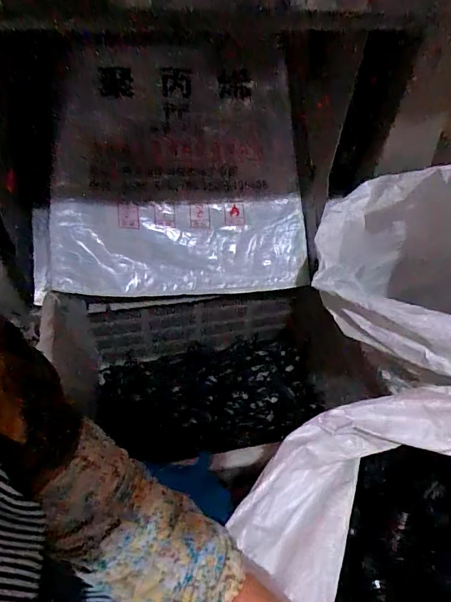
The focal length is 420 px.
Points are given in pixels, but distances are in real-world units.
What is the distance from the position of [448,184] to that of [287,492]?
1.710ft

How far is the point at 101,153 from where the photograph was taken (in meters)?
0.95

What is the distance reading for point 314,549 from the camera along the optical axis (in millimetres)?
477

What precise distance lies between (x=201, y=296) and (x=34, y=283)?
1.213 feet

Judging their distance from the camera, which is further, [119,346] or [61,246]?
[119,346]

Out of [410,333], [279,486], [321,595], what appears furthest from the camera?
[410,333]

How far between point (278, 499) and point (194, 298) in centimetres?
51.3

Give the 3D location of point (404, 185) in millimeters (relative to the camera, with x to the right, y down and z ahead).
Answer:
(296, -192, 697)

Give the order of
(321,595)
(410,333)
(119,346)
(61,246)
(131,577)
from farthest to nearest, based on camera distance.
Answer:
(119,346)
(61,246)
(410,333)
(321,595)
(131,577)

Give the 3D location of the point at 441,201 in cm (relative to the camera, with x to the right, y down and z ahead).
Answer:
(36.3, -16.7, 70.7)

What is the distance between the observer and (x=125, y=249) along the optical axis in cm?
92.6

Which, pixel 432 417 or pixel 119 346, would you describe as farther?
pixel 119 346

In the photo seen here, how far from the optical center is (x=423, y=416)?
18.95 inches

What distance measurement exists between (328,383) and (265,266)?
340mm

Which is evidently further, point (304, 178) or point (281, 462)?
point (304, 178)

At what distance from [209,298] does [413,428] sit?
548 millimetres

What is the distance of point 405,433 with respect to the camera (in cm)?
48.2

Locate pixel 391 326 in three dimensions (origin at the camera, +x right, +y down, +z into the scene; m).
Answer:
(0.249, 0.038, 0.631)

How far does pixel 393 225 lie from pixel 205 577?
0.65 m

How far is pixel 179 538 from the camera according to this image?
38.0 centimetres

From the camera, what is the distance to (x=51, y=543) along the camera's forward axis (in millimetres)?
368

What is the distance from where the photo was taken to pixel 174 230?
952 millimetres

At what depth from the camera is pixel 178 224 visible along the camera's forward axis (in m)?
0.98
